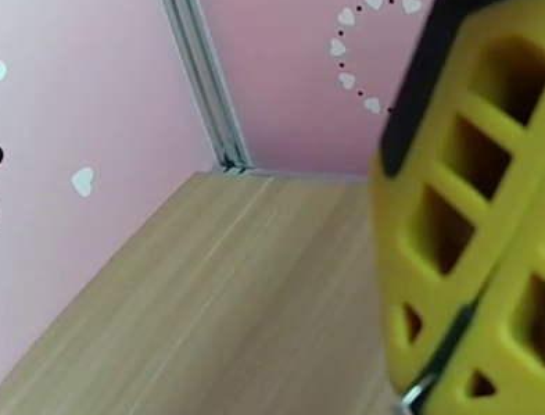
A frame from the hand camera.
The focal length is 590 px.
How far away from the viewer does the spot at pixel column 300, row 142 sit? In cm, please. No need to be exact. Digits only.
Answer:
85
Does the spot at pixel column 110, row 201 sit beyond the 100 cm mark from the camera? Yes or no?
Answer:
No.
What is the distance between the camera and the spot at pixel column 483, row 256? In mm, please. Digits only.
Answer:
71
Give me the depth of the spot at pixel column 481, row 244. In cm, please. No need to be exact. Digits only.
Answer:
7
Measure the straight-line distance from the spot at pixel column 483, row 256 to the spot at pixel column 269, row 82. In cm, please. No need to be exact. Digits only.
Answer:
77
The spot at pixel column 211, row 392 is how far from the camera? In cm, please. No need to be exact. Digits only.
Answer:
50
